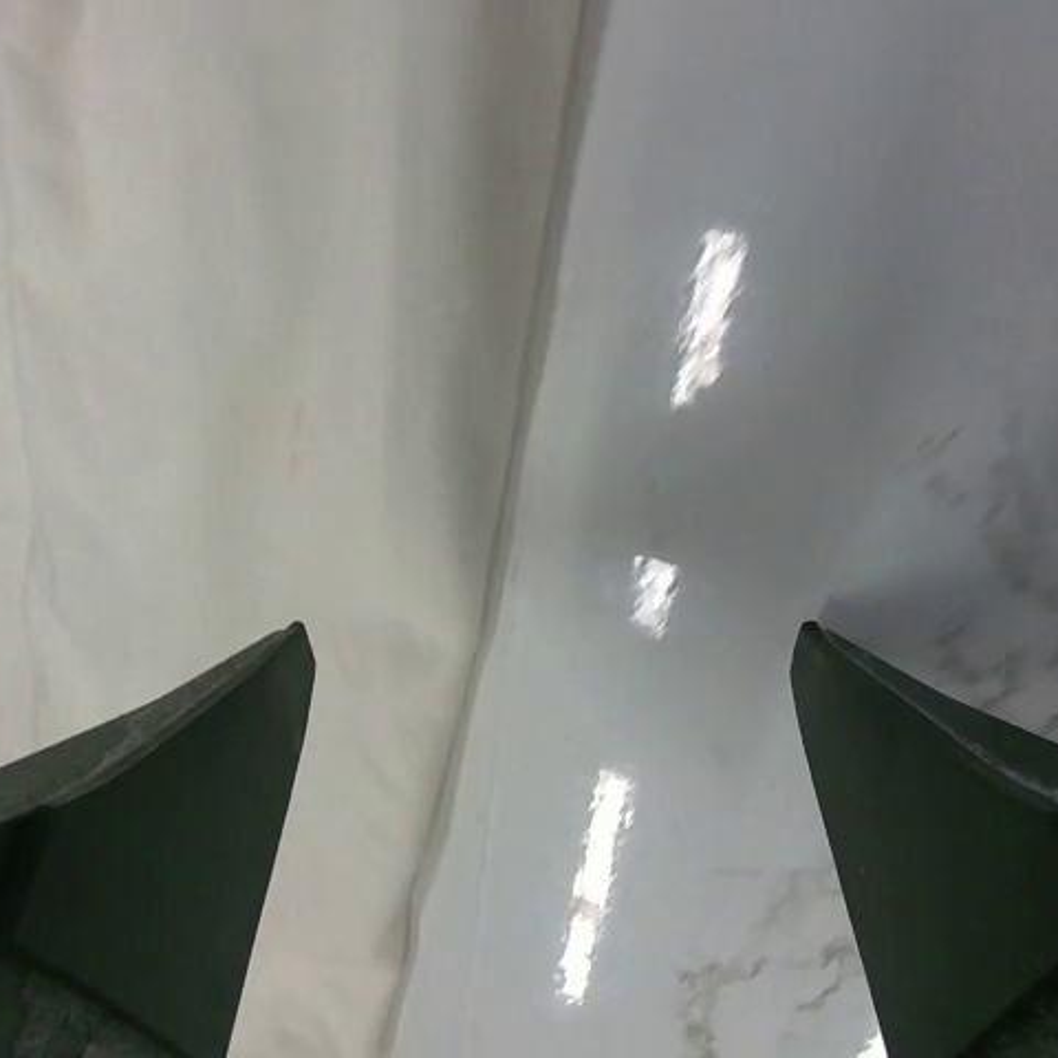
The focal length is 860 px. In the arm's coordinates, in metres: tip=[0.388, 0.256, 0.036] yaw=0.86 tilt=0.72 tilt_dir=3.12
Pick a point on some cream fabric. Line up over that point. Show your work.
Cream fabric: at (214, 243)
Spot straight below the gripper: (610, 601)
Error right in the picture ≈ -0.097 m
Error up in the picture ≈ 0.067 m
Picture right, in the arm's axes = (cos(yaw), sin(yaw)) = (cos(0.86), sin(0.86)) = (0.652, 0.758)
Picture up, in the arm's axes = (-sin(yaw), cos(yaw)) = (-0.758, 0.652)
Move = error right × picture right + error up × picture up = -0.097 × (0.652, 0.758) + 0.067 × (-0.758, 0.652) = (-0.114, -0.030) m
New position = tip + move = (0.388, 0.256) + (-0.114, -0.030) = (0.274, 0.226) m
Length of the move = √((-0.114)² + (-0.030)²) = 0.118 m
Lined up before moving (within 0.02 m)? 0.118 ≥ 0.02, so no
